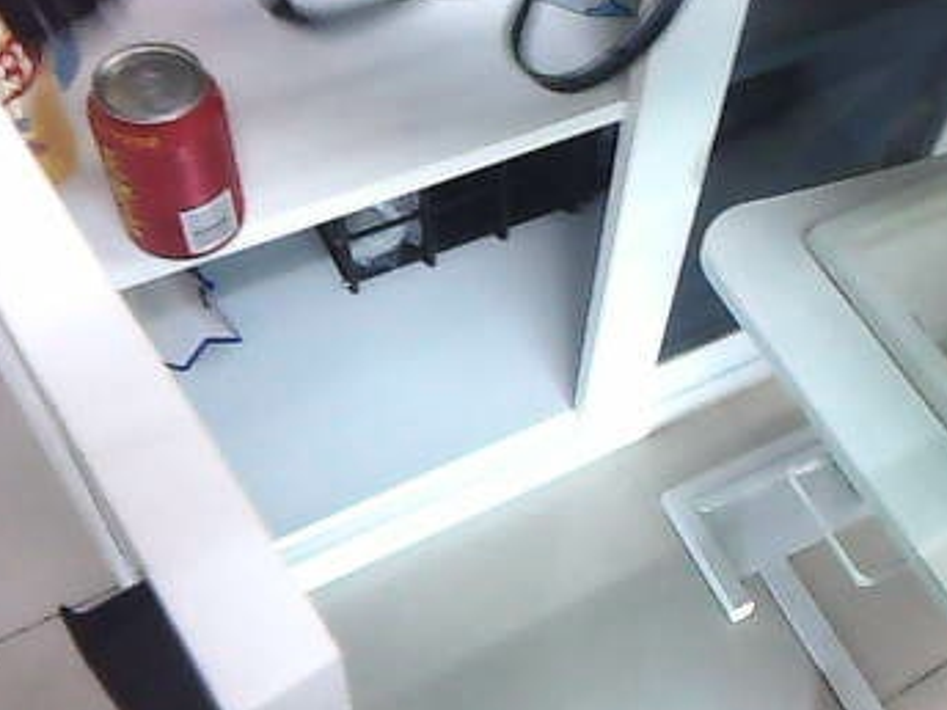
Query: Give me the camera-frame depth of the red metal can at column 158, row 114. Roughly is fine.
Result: 63 centimeters
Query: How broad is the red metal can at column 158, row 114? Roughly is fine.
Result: 7 centimeters
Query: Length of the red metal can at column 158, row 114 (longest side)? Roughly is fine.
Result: 12 centimeters
